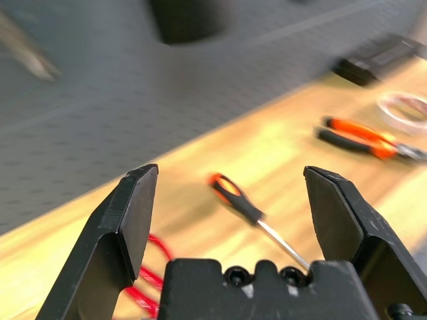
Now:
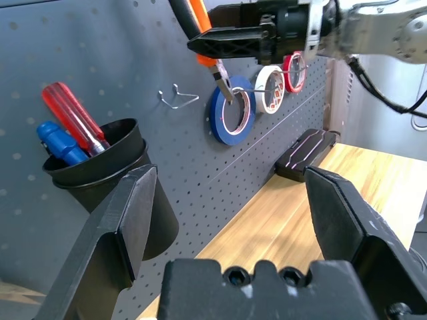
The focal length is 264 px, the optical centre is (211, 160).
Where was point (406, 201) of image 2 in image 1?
out of view
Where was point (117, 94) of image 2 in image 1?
out of view
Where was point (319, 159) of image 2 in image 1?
[395, 67]
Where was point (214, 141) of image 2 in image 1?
out of view
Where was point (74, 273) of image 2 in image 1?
on the gripper
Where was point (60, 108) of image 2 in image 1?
out of view
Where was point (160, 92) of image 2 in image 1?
out of view
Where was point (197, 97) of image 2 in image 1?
out of view
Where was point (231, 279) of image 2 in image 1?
on the gripper
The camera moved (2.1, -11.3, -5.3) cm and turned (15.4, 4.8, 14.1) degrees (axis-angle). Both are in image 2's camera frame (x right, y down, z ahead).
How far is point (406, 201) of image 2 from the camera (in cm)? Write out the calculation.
In image 1: out of view, so can't triangulate
Depth by eye ≈ 50.2 cm
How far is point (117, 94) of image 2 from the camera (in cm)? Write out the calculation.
In image 1: out of view, so can't triangulate
Depth by eye ≈ 29.8 cm
